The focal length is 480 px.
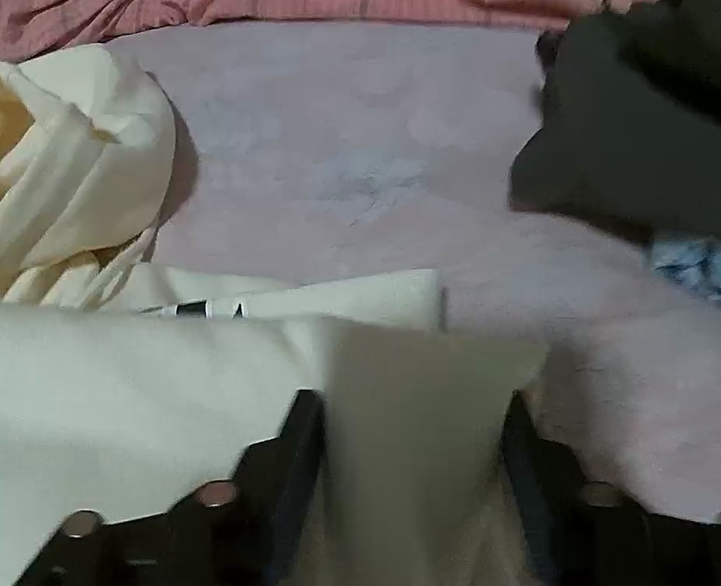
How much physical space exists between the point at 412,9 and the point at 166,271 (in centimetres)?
32.8

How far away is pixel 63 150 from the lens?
181 millimetres

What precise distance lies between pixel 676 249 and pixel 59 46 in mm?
646

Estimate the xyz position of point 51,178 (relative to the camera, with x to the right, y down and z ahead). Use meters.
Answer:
(-0.141, -0.050, 0.181)

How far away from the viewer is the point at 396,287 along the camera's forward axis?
0.563 feet

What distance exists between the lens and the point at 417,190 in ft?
0.836

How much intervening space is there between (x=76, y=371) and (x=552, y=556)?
5.49 inches

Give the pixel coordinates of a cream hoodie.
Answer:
[21, 417]

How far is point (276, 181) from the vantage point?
267 millimetres

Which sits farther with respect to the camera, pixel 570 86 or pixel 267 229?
pixel 267 229

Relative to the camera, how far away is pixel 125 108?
27.0 cm

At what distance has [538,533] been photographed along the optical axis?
7.4 centimetres

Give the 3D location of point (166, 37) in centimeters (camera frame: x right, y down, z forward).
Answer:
(-22.0, -27.4, 44.4)

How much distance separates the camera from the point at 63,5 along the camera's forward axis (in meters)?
0.432

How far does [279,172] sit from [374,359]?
172 mm

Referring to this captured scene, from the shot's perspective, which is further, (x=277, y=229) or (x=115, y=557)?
(x=277, y=229)

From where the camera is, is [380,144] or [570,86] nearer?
[570,86]

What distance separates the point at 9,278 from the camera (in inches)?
7.74
